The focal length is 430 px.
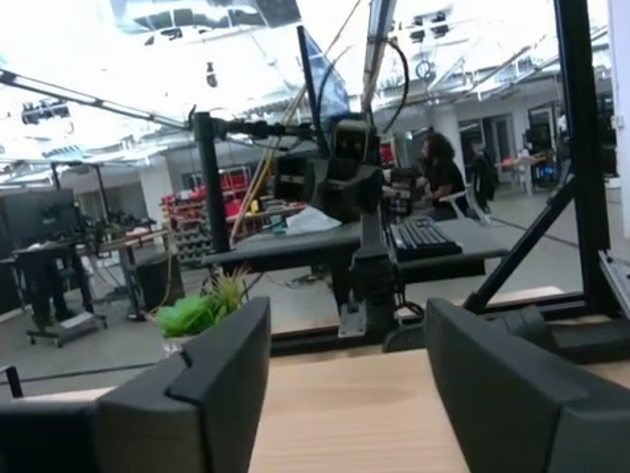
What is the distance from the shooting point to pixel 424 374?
0.328m

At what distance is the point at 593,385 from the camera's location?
63mm

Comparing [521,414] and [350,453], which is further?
[350,453]

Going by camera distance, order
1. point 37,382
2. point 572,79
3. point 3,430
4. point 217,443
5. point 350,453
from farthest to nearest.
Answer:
point 37,382
point 572,79
point 350,453
point 217,443
point 3,430

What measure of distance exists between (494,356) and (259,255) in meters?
1.113

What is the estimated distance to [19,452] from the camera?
0.117 feet

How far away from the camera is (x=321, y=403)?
31.3 cm

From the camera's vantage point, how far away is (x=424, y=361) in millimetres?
351

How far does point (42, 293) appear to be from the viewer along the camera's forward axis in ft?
13.770

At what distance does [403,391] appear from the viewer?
12.20 inches

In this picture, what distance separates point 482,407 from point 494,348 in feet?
0.037

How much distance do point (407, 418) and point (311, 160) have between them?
0.341 m

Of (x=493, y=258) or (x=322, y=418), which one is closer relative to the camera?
(x=322, y=418)

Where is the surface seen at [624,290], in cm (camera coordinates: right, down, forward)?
(49.0, 8.5, 67.6)

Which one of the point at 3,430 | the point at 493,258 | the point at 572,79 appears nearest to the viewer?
the point at 3,430

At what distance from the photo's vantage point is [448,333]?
0.297ft

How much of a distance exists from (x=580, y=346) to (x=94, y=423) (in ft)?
2.292

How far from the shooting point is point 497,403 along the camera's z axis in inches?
2.87

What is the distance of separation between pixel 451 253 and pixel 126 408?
1.122 meters

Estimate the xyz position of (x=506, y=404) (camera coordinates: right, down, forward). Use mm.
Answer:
(32, 28, 70)

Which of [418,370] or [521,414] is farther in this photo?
[418,370]

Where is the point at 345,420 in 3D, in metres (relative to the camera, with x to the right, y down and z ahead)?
(0.021, 0.124, 0.287)

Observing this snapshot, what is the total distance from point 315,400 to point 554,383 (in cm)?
27.7
